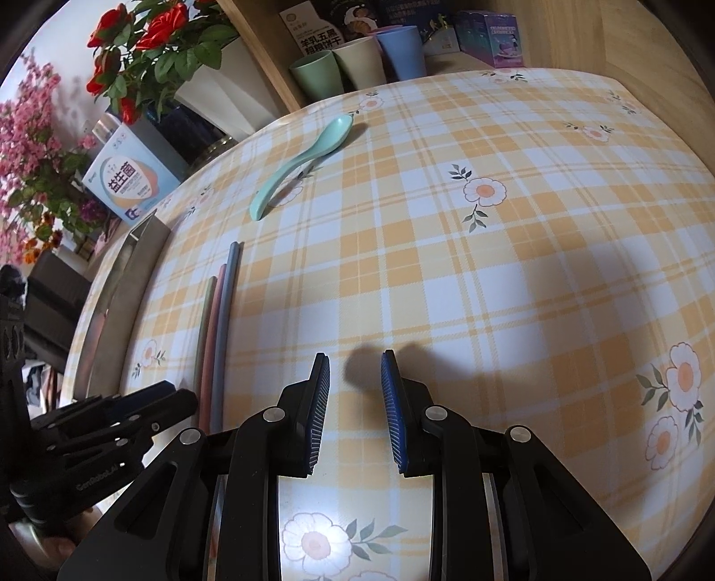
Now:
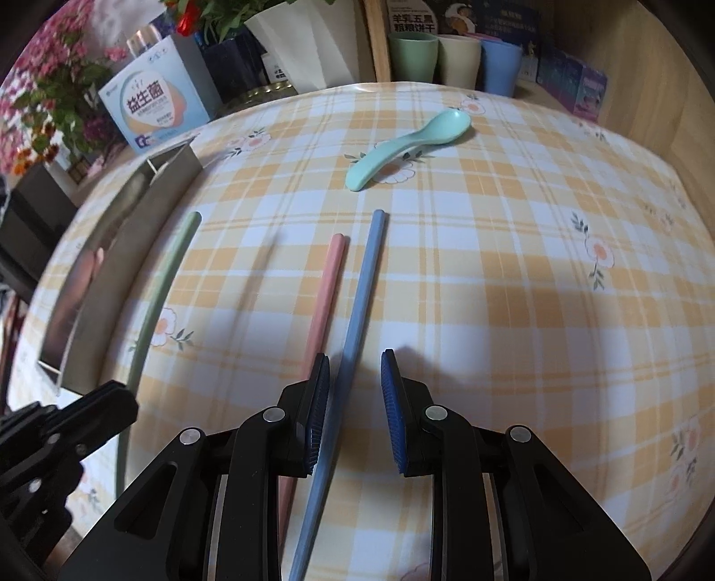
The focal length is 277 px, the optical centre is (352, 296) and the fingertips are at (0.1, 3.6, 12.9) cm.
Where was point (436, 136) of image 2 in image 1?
[322, 148]
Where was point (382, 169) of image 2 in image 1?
[277, 195]
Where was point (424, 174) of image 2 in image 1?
[309, 186]
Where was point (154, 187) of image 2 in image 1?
[134, 256]
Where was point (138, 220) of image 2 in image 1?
[127, 283]
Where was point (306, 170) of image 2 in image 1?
[231, 213]
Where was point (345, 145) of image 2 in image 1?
[259, 183]
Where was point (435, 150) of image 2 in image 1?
[325, 160]
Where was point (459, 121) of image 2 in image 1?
[342, 126]
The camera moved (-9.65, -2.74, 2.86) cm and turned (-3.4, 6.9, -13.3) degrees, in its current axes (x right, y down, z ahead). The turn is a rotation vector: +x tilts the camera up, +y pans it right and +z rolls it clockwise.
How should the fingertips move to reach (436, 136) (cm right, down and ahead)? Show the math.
In image 1: (322, 148)
Lens distortion: too large to triangulate
Estimated depth ≈ 20.8 cm
Right of the camera ≈ 7.5 cm
Down from the camera ≈ -14.3 cm
From the fingertips = (right, down, depth) - fingertips = (7.5, -14.3, 20.8) - (0.1, 3.6, 12.9) = (7.4, -17.9, 7.9) cm
Between the fingers? no
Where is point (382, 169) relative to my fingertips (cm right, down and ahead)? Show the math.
In image 1: (277, 195)
Lens distortion: small
Corrected for the turn = (277, 195) rotated by (3.4, -6.9, 13.3) degrees = (267, 152)
Disparity in x = 267 - 382 = -115 px
Pixels from centre = 267 - 352 = -85 px
Depth = (focal length · move right - pixels from centre · move ahead) / disparity = (277 · (-9.65) - (-85) · 2.86) / (-115) = (-2673.05 - (-243.1)) / (-115) = -2429.95 / (-115) = 21.1 cm
Right of the camera ≈ 2.4 cm
Down from the camera ≈ -10.5 cm
From the fingertips = (right, down, depth) - fingertips = (2.4, -10.5, 21.1) - (0.1, 3.6, 12.9) = (2.3, -14.1, 8.2) cm
Between the fingers? no
